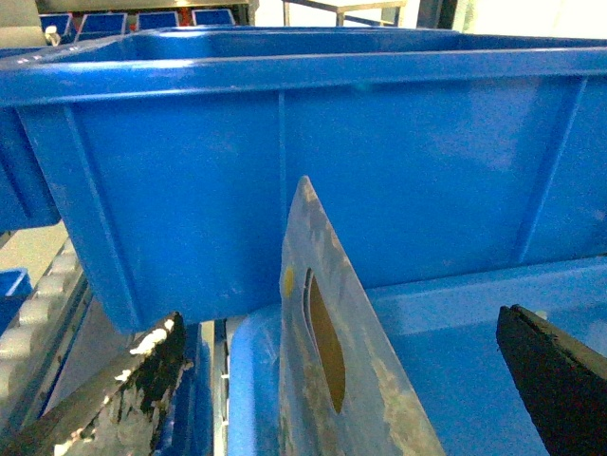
Estimate how much forward motion is left before the fingertips come level with the bin seen at column 285, row 161.
A) 72 millimeters B) 132 millimeters
-> B
How far left or right should I steer the arm to line up with the bin seen at column 285, row 161?
A) right by 23 millimeters B) left by 23 millimeters
-> B
